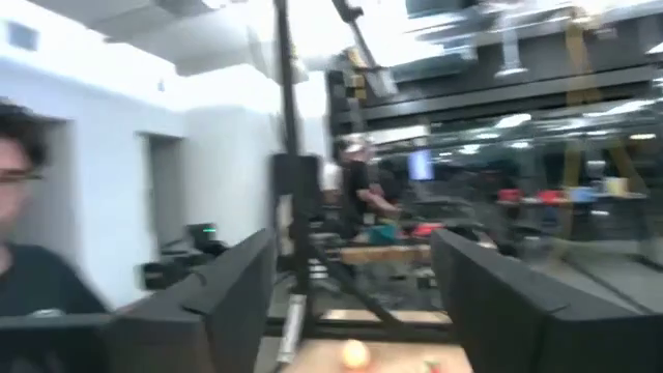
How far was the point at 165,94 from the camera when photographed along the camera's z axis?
184.31 inches

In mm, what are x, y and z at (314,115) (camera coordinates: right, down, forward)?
(-203, -965, 4609)

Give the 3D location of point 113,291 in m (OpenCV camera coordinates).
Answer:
(-2.315, 1.129, 3.588)

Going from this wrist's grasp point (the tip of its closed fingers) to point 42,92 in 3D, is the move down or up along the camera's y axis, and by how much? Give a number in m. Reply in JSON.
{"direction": "up", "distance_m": 0.937}

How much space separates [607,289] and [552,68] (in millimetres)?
2744

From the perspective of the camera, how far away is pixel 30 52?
3236mm

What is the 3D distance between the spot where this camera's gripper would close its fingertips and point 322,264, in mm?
735

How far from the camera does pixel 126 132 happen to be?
4.059 metres

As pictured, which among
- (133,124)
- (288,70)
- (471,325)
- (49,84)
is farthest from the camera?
(133,124)

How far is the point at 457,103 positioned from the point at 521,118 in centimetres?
83.7

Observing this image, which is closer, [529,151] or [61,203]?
[61,203]

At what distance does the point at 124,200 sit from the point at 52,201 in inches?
26.13

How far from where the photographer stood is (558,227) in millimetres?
4209

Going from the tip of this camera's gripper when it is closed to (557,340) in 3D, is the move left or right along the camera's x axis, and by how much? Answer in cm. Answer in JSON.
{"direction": "right", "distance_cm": 2.8}

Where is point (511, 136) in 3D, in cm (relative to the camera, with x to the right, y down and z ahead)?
(238.1, -65.6, 439.6)

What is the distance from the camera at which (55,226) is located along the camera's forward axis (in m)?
3.401

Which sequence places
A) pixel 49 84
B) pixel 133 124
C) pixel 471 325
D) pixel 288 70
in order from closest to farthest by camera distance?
pixel 471 325
pixel 288 70
pixel 49 84
pixel 133 124

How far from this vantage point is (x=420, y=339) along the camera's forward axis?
748mm

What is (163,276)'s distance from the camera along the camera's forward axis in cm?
78.0

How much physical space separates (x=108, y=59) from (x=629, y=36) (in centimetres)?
624.9

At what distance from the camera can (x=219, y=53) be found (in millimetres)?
4571

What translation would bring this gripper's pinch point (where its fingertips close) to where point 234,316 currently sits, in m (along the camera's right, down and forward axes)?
(-0.030, 0.009, -0.039)

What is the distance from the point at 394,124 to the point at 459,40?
1.312 meters

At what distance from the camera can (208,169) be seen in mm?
4685

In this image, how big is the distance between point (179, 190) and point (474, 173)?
4.048m

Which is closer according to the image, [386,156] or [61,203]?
[61,203]

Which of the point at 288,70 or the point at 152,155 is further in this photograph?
the point at 152,155
